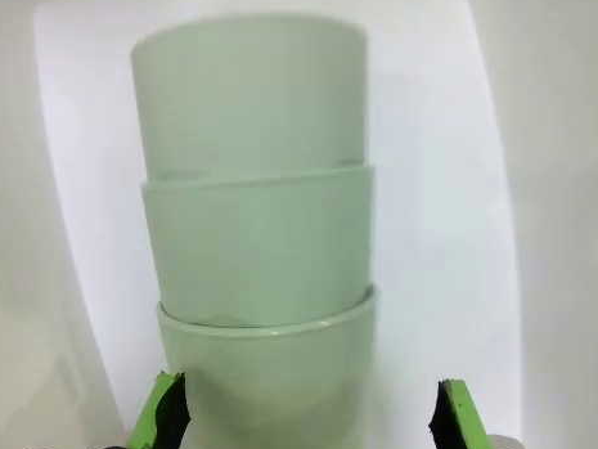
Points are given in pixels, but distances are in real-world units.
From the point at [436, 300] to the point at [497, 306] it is 48 mm.
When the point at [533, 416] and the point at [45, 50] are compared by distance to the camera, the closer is the point at [45, 50].
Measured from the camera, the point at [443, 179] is 267 mm away.
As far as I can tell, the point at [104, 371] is 256 mm from the camera.
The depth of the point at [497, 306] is 291 mm.
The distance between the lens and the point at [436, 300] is 284 mm.
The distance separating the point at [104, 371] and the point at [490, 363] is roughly 256 mm.
